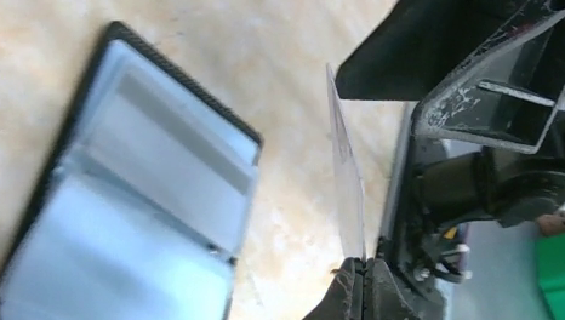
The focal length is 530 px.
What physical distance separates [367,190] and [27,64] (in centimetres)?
26.6

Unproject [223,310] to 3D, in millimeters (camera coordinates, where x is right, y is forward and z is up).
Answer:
(-28, 258, -74)

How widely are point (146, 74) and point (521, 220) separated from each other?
314 millimetres

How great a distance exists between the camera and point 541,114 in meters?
0.220

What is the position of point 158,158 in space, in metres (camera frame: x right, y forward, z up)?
(-0.055, 0.250, 0.000)

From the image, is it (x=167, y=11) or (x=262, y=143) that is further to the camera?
(x=262, y=143)

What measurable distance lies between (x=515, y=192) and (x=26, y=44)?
1.103ft

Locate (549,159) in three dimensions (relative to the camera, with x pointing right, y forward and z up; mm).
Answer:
(204, 376, 1)

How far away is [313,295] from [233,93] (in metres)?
0.134

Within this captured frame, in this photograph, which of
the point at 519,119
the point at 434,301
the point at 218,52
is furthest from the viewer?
the point at 434,301

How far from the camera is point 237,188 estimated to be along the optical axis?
0.284m

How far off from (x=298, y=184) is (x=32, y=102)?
0.170 meters

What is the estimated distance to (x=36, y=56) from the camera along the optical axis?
9.13 inches

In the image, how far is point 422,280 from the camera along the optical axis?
16.89 inches

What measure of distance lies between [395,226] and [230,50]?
0.200 m

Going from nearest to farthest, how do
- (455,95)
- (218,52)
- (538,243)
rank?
(455,95) < (218,52) < (538,243)

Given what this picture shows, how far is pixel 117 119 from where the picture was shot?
23.9cm

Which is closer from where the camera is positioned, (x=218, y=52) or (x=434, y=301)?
(x=218, y=52)

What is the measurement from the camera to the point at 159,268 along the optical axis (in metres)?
0.235

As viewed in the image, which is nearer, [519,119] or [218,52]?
[519,119]

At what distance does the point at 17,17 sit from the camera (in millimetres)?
231

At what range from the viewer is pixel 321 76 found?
411mm

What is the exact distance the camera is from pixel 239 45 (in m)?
0.340
